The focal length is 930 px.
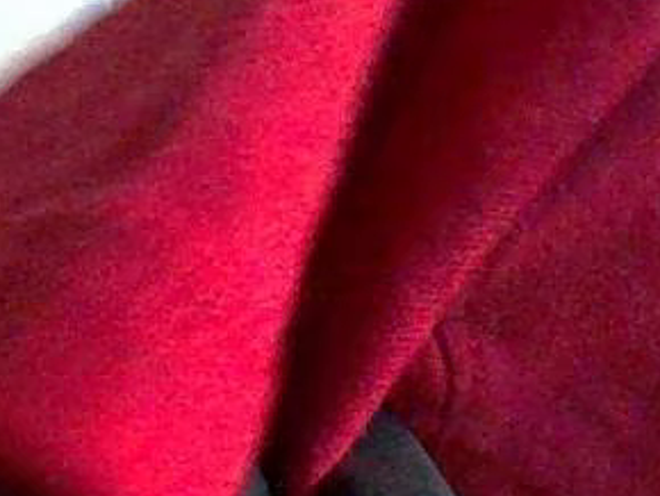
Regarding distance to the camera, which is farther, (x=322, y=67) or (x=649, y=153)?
(x=649, y=153)

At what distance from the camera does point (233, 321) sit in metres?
0.064

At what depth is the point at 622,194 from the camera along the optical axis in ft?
0.337

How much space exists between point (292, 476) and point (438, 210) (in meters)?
0.026

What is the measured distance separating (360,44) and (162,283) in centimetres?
2.7

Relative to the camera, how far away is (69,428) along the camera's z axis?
55mm

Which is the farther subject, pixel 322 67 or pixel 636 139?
pixel 636 139

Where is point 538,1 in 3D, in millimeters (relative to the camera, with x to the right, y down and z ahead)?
(18, -21, 85)

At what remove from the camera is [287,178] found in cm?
7.0

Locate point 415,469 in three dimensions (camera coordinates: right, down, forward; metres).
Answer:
(0.006, 0.017, 0.072)

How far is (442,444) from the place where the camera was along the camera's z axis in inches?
3.90

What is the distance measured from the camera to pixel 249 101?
6.9 centimetres

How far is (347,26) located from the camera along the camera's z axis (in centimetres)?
7.3

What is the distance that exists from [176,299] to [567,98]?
0.042 m

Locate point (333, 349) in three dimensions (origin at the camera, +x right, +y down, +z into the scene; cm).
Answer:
(0.0, 0.9, 7.8)

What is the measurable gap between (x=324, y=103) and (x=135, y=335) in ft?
0.081

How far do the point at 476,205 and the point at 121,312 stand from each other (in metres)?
0.035

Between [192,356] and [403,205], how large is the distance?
2.8cm

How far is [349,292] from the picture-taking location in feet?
0.261

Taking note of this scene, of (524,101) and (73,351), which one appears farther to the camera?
(524,101)

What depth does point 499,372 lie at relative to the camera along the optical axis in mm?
102
